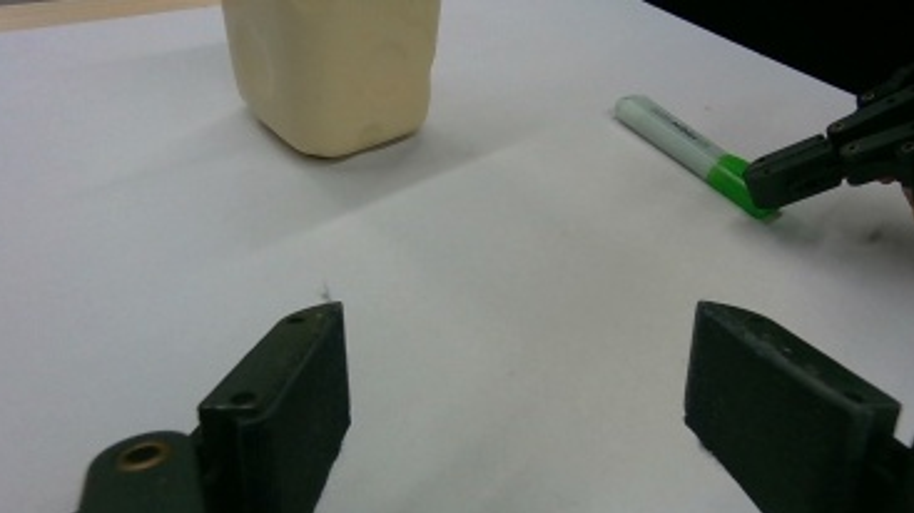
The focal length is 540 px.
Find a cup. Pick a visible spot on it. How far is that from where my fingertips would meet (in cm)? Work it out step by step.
Where the fingertips would meet: pixel (521, 335), depth ≈ 11.4 cm
Cup: pixel (334, 65), depth ≈ 23.5 cm
Ahead = object depth - fingertip depth = 23.5 - 11.4 = 12.1 cm
Right of the fingertips ≈ -7.1 cm
Down from the fingertips ≈ -10.9 cm
Straight-line distance = sqrt(ahead^2 + right^2 + down^2) = sqrt(12.1^2 + (-7.1)^2 + (-10.9)^2) = 17.8 cm
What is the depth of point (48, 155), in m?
0.249
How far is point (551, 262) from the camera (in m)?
0.251
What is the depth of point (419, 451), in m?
0.176
